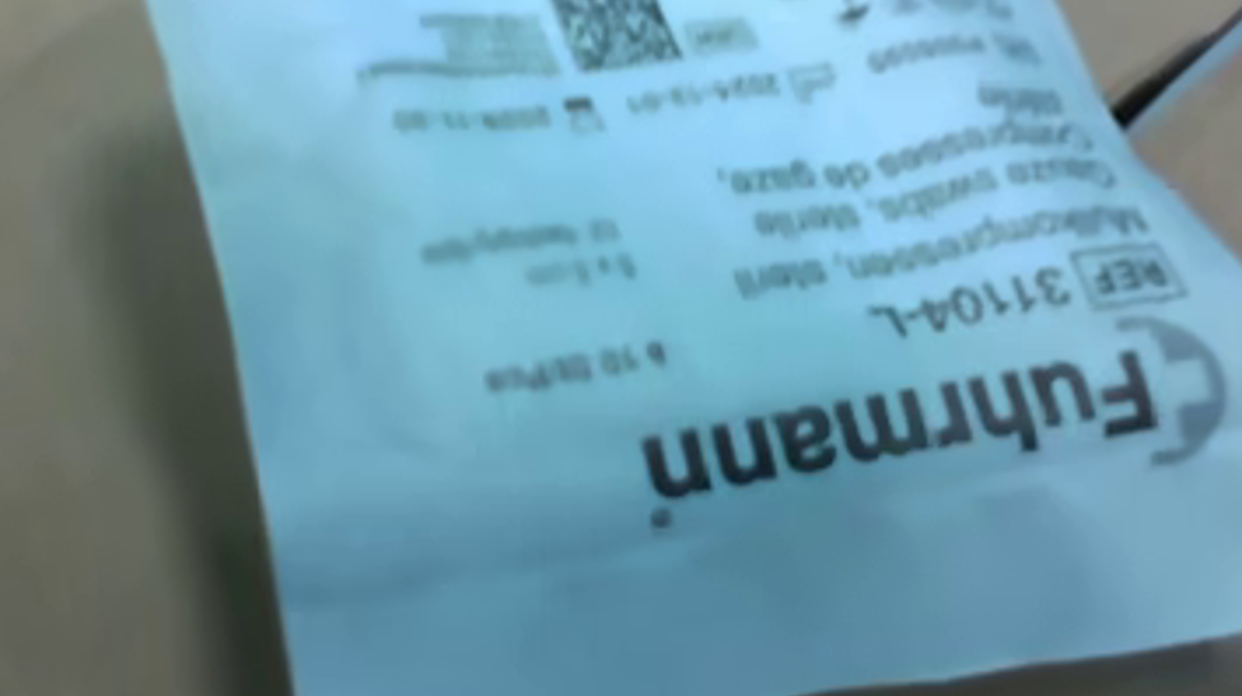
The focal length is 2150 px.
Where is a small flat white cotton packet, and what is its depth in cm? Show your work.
Position in the image: (711, 257)
Endpoints: (232, 337), (1124, 141)
Span in the image = √((1124 − 232)² + (337 − 141)²) = 913 px
True span ≈ 6.7 cm
Distance = focal length × true span / span in the image = 2150 × 6.7 / 913 = 15.8 cm
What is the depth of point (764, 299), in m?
0.145
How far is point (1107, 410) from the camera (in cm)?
14.4
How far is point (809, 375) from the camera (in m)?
0.142
